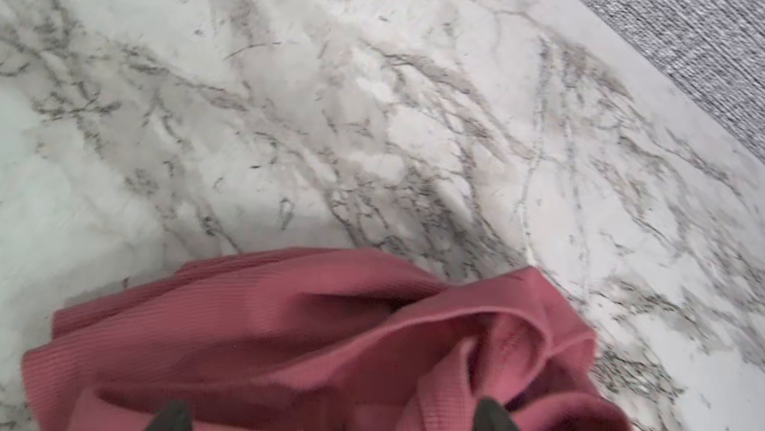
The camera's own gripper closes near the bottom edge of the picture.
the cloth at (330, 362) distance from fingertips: 105 mm
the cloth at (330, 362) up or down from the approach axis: down
